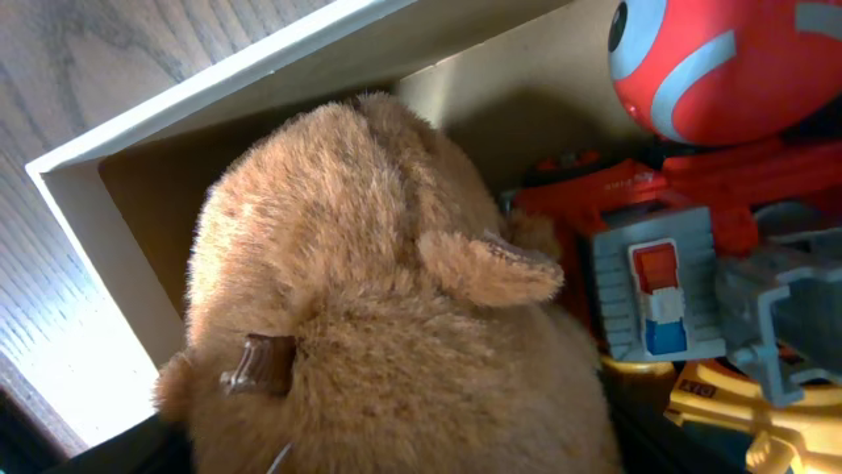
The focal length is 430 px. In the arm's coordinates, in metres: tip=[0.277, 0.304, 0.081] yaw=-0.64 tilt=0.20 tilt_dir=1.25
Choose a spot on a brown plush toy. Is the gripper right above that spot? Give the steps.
Brown plush toy: at (382, 303)
Going straight down, the gripper lands at: (431, 264)
Error right in the picture: about -0.004 m
Error up in the picture: about 0.031 m (measured in the arm's xy plane; from this camera angle, the point appears below the landing spot)
Picture right, in the arm's axes = (cos(yaw), sin(yaw)) = (cos(-0.64), sin(-0.64)) = (0.802, -0.597)
Picture up, in the arm's axes = (-sin(yaw), cos(yaw)) = (0.597, 0.802)
Move = error right * picture right + error up * picture up = -0.004 * (0.802, -0.597) + 0.031 * (0.597, 0.802) = (0.015, 0.027) m
Target = tip + move = (0.277, 0.304) + (0.015, 0.027) = (0.292, 0.331) m
Length of the move = sqrt(0.015^2 + 0.027^2) = 0.031 m
Lined up (within 0.02 m)? 0.031 >= 0.02, so no
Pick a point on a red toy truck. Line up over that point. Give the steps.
Red toy truck: at (658, 250)
Going straight down, the gripper lands at: (431, 264)
Error right in the picture: about 0.057 m
Error up in the picture: about 0.030 m
Picture right, in the arm's axes = (cos(yaw), sin(yaw)) = (cos(-0.64), sin(-0.64)) = (0.802, -0.597)
Picture up, in the arm's axes = (-sin(yaw), cos(yaw)) = (0.597, 0.802)
Move = error right * picture right + error up * picture up = 0.057 * (0.802, -0.597) + 0.030 * (0.597, 0.802) = (0.064, -0.010) m
Target = tip + move = (0.277, 0.304) + (0.064, -0.010) = (0.341, 0.294) m
Length of the move = sqrt(0.064^2 + (-0.010)^2) = 0.065 m
Lined up already (within 0.02 m)? 0.065 >= 0.02, so no
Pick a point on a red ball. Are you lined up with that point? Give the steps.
Red ball: at (737, 66)
Going straight down, the gripper lands at: (431, 264)
Error right in the picture: about 0.071 m
Error up in the picture: about 0.072 m
Picture right, in the arm's axes = (cos(yaw), sin(yaw)) = (cos(-0.64), sin(-0.64)) = (0.802, -0.597)
Picture up, in the arm's axes = (-sin(yaw), cos(yaw)) = (0.597, 0.802)
Move = error right * picture right + error up * picture up = 0.071 * (0.802, -0.597) + 0.072 * (0.597, 0.802) = (0.100, 0.015) m
Target = tip + move = (0.277, 0.304) + (0.100, 0.015) = (0.377, 0.319) m
Length of the move = sqrt(0.100^2 + 0.015^2) = 0.101 m
Lined up (within 0.02 m)? 0.101 >= 0.02, so no
